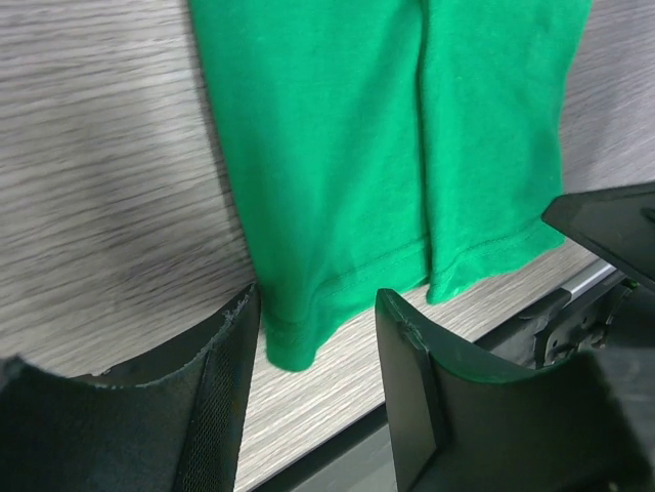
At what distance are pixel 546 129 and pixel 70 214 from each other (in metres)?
0.22

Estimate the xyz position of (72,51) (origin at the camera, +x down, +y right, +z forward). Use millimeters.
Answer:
(-49, -64, 99)

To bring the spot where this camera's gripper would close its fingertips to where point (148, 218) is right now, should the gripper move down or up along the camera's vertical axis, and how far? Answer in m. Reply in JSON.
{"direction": "up", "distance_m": 0.027}

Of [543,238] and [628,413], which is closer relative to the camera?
[628,413]

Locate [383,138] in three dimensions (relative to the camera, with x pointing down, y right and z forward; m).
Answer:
(-0.042, 0.021, 0.155)

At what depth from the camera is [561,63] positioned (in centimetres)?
20.0

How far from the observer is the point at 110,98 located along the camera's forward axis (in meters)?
0.11

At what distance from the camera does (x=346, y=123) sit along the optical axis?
145mm

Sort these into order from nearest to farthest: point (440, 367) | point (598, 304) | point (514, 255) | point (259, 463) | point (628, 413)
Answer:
1. point (628, 413)
2. point (440, 367)
3. point (259, 463)
4. point (514, 255)
5. point (598, 304)

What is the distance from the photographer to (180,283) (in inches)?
5.28

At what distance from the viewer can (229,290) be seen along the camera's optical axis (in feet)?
0.48

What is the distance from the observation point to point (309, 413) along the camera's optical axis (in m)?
0.19

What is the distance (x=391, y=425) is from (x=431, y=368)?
4.7 centimetres

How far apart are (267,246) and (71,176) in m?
0.06

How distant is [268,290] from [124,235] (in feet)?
0.17

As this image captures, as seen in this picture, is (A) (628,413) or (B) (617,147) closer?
(A) (628,413)

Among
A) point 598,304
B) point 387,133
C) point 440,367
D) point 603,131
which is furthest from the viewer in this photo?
point 598,304

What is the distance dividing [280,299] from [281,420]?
0.219ft

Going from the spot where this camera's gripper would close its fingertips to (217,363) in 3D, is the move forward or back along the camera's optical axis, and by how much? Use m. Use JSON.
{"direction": "back", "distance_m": 0.061}

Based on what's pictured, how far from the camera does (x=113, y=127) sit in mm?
109

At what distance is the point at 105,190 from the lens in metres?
0.11

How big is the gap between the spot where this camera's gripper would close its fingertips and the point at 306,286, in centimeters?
0.7

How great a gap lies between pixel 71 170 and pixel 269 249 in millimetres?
64

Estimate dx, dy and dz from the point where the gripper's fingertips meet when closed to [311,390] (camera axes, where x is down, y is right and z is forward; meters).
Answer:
(0.047, -0.004, 0.036)

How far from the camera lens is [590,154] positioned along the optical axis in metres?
0.25

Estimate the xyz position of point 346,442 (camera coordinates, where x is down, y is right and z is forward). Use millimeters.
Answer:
(103, 10, 213)

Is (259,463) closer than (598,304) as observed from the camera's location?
Yes
